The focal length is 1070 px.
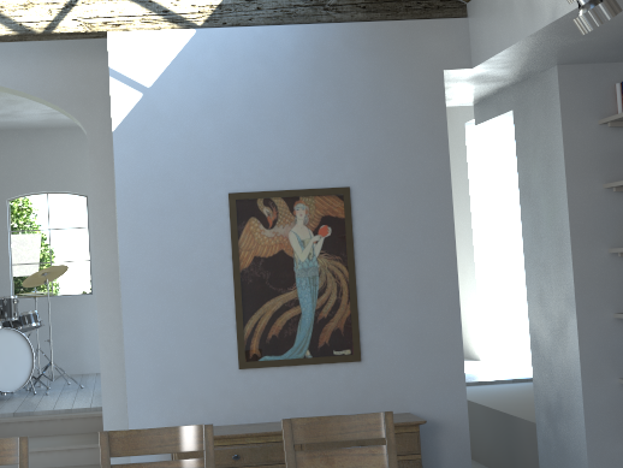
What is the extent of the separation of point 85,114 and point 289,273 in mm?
2117

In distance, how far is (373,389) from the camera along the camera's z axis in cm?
647

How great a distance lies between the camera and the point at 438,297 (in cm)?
657

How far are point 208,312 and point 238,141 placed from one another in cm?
104

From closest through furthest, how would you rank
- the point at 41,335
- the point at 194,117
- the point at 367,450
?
the point at 367,450
the point at 194,117
the point at 41,335

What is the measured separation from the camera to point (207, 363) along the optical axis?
6.29 m

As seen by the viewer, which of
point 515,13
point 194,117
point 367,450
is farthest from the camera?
point 194,117

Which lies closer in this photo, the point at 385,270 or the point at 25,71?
the point at 385,270

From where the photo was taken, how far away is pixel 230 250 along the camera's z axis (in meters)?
6.34

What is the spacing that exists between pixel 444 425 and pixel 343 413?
617 mm

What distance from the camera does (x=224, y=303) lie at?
6.32 metres

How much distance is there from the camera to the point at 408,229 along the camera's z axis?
6.55m

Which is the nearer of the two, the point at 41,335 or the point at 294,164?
the point at 294,164

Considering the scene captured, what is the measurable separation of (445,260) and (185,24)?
2.12 m

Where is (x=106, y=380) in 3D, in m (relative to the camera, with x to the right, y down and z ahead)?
(-1.44, 1.03, 7.42)

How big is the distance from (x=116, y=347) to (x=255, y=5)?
103 inches

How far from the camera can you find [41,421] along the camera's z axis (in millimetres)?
8901

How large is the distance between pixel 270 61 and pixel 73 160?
21.6 feet

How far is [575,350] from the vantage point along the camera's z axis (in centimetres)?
676

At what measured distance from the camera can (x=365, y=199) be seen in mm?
6509

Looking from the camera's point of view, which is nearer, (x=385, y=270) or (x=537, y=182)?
(x=385, y=270)

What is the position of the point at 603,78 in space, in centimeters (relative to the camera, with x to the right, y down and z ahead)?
(179, -96, 682)

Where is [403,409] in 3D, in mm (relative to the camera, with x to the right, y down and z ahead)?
(542, 1049, 6499)
